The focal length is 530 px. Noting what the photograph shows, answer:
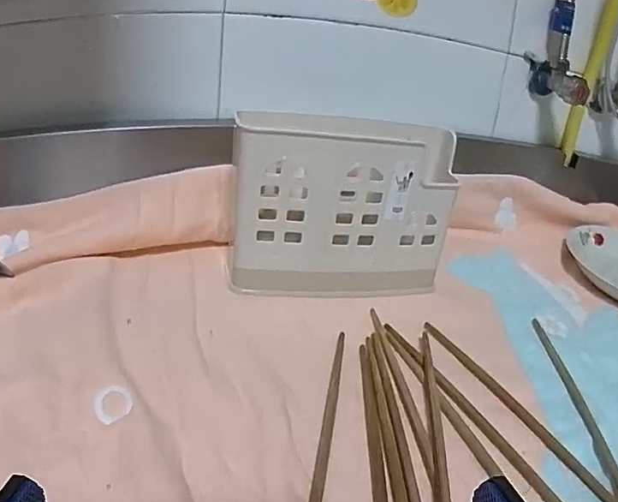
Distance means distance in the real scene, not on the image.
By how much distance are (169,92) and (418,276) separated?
29.0cm

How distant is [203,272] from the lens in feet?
1.51

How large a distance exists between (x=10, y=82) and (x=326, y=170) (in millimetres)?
307

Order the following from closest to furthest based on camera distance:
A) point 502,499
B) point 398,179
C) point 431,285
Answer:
point 502,499 < point 398,179 < point 431,285

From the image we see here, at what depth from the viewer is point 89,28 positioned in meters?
0.43

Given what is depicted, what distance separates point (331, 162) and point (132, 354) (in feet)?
0.67

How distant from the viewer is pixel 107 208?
0.46m

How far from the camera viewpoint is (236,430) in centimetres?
30.0

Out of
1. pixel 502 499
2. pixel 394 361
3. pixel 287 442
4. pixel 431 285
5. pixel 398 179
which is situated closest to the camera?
pixel 502 499

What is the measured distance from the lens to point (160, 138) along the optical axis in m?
0.47

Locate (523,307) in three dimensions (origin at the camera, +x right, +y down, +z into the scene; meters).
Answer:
(0.212, 0.049, 0.488)

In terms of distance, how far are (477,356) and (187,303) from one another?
237mm

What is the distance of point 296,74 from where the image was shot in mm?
513

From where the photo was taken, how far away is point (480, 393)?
364 millimetres

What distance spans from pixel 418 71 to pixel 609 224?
1.126 ft

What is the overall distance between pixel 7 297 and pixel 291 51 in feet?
1.14

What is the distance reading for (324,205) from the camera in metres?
0.42

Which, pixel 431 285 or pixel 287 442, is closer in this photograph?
pixel 287 442

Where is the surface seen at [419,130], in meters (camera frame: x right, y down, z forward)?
(0.102, -0.112, 0.470)

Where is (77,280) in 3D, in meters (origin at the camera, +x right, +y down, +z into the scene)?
(-0.195, 0.021, 0.416)

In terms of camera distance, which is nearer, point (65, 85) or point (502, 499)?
point (502, 499)

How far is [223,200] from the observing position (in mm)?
495
